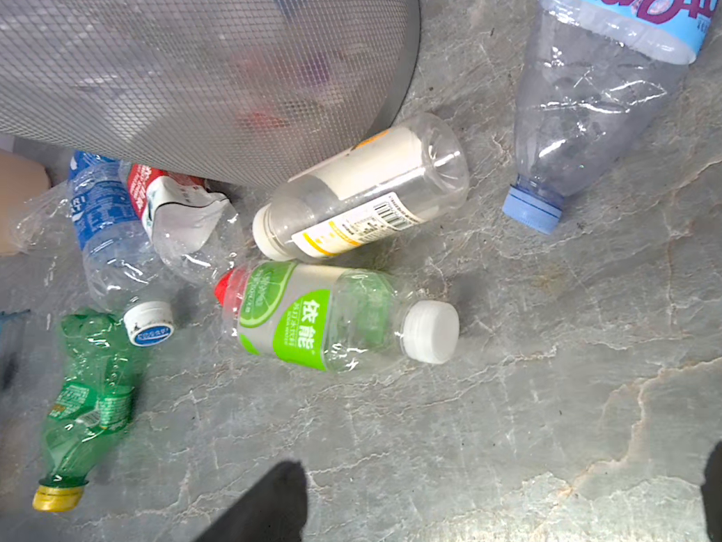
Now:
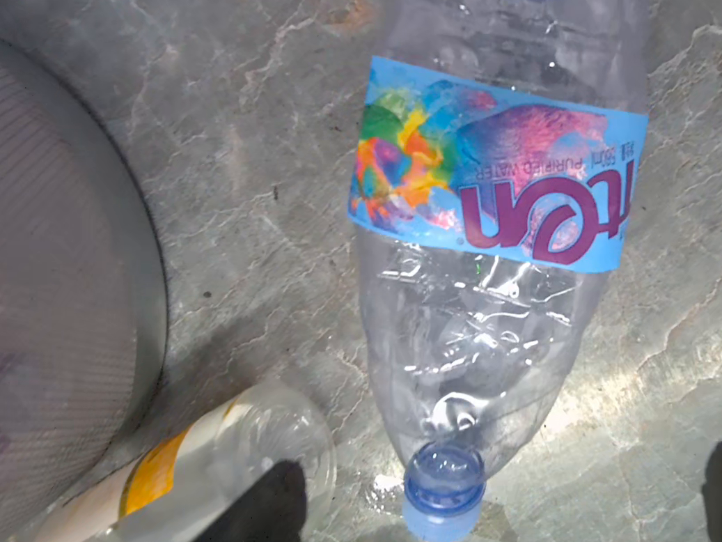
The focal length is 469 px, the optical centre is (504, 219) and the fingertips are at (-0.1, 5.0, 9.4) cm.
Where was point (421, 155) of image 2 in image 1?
out of view
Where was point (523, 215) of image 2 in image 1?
out of view
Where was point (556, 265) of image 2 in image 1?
[650, 23]
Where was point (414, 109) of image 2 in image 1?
out of view
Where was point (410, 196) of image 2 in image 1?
out of view
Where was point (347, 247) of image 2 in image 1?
[521, 64]
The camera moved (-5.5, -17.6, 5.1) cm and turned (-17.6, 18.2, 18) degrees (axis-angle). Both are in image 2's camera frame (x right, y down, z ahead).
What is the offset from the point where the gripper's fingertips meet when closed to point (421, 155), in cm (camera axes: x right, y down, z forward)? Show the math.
Same point in image 1: out of view, so can't triangulate
Depth ≈ 13.3 cm
Right of the camera = (x − centre x) × depth ÷ focal length = (421 − 504) × 13.3 ÷ 469 = -2.4 cm
Down from the camera = (y − centre y) × depth ÷ focal length = (155 − 219) × 13.3 ÷ 469 = -1.8 cm
From the fingertips = (right, down, depth) − fingertips = (-2.4, -1.8, 13.3) − (-0.1, 5.0, 9.4) = (-2.3, -6.8, 3.9) cm
If I closed now, would that point be between the fingertips? no
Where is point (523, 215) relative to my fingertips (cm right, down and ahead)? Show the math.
Same point in image 1: out of view, so can't triangulate
Depth ≈ 14.0 cm
Right of the camera = (x − centre x) × depth ÷ focal length = (523 − 504) × 14.0 ÷ 469 = 0.6 cm
Down from the camera = (y − centre y) × depth ÷ focal length = (215 − 219) × 14.0 ÷ 469 = -0.1 cm
From the fingertips = (right, down, depth) − fingertips = (0.6, -0.1, 14.0) − (-0.1, 5.0, 9.4) = (0.7, -5.1, 4.6) cm
If I closed now, would that point be between the fingertips? no
